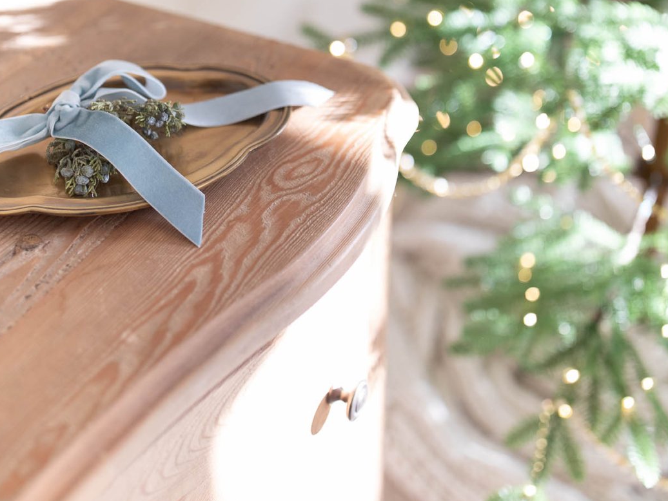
the ribbon tail at (254, 102) how wide
Give it in cm. Answer: A grasp on the ribbon tail at (254, 102) requires a jaw opening of about 2 cm.
Could you tell me how far apart the ribbon bow at (113, 133) and the brass tray at (116, 196) really are? Give it in cm. Answer: The real-world distance between the ribbon bow at (113, 133) and the brass tray at (116, 196) is approximately 4 cm.
Report the depth value at the ribbon bow at (113, 133). Give it in cm. Answer: The distance between the lens and the ribbon bow at (113, 133) is 94 cm.
